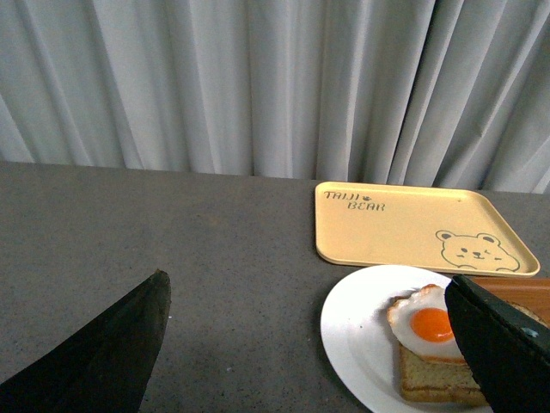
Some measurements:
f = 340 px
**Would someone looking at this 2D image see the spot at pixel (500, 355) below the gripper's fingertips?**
Yes

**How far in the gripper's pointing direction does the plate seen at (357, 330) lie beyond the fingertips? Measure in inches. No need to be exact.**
Roughly 7 inches

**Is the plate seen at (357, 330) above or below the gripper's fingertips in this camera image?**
Below

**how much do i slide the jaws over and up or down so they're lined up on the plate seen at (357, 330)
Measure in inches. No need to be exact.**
Right 3 inches and down 9 inches

